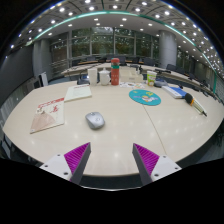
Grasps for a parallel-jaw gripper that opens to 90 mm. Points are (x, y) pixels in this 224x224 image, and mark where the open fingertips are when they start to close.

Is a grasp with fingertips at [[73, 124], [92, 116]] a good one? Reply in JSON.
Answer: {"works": false, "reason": "finger_hits_object"}

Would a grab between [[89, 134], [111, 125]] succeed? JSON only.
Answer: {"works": false, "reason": "slips"}

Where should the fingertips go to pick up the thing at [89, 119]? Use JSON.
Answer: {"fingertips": [[85, 124], [104, 117]]}

